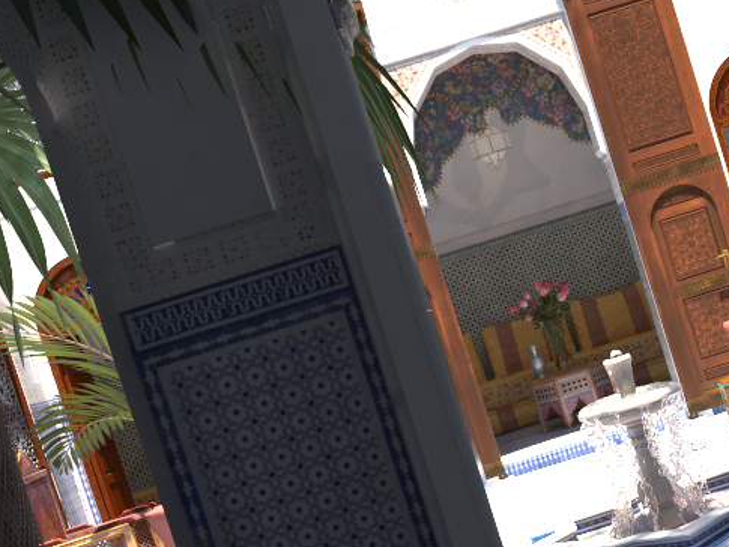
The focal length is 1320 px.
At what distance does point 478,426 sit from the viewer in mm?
7225

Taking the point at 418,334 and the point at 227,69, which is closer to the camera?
the point at 418,334

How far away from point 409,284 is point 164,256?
589 millimetres

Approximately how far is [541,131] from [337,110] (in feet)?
24.0

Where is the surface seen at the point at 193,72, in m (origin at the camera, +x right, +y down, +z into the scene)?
(-0.34, -0.40, 2.76)

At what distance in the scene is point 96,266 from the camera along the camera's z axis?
2.72m

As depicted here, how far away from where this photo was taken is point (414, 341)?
2.43m

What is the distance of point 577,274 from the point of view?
376 inches

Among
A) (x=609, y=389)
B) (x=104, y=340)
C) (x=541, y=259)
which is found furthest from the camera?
(x=541, y=259)

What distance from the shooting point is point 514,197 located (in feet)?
31.5

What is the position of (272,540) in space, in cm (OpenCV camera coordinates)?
(-19, 55, 273)

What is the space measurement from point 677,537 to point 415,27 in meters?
3.88

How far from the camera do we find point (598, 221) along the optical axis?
9.56 meters

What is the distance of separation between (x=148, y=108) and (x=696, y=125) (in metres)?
4.98

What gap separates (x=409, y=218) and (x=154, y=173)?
4.57 metres

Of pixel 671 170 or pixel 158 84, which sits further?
pixel 671 170

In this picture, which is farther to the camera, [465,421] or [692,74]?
[692,74]

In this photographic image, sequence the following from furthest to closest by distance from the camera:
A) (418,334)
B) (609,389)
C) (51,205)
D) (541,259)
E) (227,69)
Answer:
(541,259), (609,389), (51,205), (227,69), (418,334)

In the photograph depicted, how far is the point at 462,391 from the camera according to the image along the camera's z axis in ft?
23.7

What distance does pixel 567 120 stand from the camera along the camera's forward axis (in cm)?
758

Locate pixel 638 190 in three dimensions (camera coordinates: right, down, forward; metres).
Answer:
(1.51, -0.46, 7.19)

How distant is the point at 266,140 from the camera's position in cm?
275

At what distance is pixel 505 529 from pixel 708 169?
8.34ft
